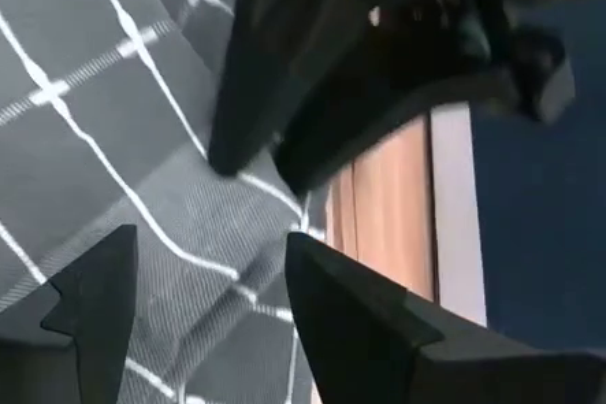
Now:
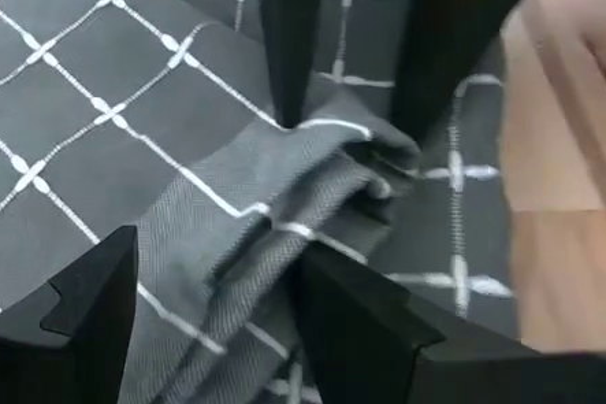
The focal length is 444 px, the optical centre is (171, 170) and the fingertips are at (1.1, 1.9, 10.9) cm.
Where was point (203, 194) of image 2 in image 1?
[149, 225]
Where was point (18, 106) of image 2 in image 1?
out of view
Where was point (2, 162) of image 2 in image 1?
out of view
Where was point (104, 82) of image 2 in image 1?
[43, 43]
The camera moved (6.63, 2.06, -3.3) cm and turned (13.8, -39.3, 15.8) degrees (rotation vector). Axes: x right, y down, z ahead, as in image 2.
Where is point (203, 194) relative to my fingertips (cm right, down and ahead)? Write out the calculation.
Match in image 1: (149, 225)
Lens distortion: small
With the camera's turn undone = (149, 225) rotated by (-13.8, 39.3, -15.8) degrees = (552, 326)
Parallax in x = 552 - 203 = 349 px
Pixels from centre = 552 - 171 = 381 px
Depth = (focal length * move right - pixels from centre * move ahead) / parallax = (444 * 6.63 - 381 * (-3.3)) / 349 = (2943.72 - (-1257.3)) / 349 = 4201.02 / 349 = 12.0 cm
Right of the camera = (x - centre x) * depth / focal length = (203 - 171) * 12.0 / 444 = 0.9 cm
Down from the camera = (y - centre y) * depth / focal length = (194 - 170) * 12.0 / 444 = 0.6 cm
From the fingertips = (right, down, depth) - fingertips = (0.9, 0.6, 12.0) - (1.1, 1.9, 10.9) = (-0.2, -1.3, 1.1) cm
Is that point where the fingertips would close? maybe
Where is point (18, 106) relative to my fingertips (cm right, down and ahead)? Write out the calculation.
Match in image 1: out of view, so can't triangulate
Estimated depth: about 14.3 cm
Right of the camera = (x - centre x) * depth / focal length = (18 - 171) * 14.3 / 444 = -4.9 cm
Down from the camera = (y - centre y) * depth / focal length = (106 - 170) * 14.3 / 444 = -2.1 cm
From the fingertips = (right, down, depth) - fingertips = (-4.9, -2.1, 14.3) - (1.1, 1.9, 10.9) = (-6.0, -4.0, 3.4) cm
Is that point where the fingertips would close? no
